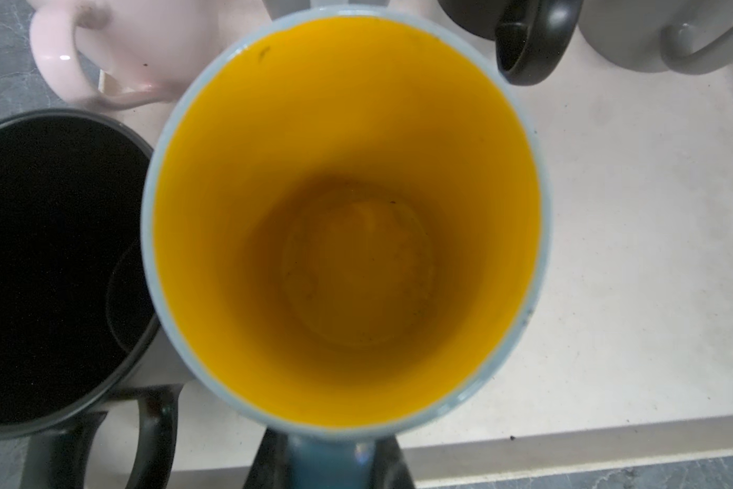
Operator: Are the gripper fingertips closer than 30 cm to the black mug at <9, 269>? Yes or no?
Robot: yes
